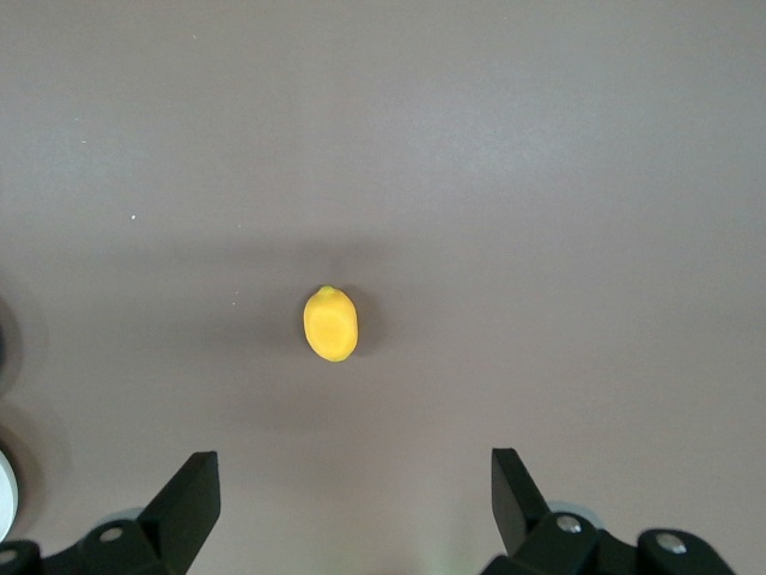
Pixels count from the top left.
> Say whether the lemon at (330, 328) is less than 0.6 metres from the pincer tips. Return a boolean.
True
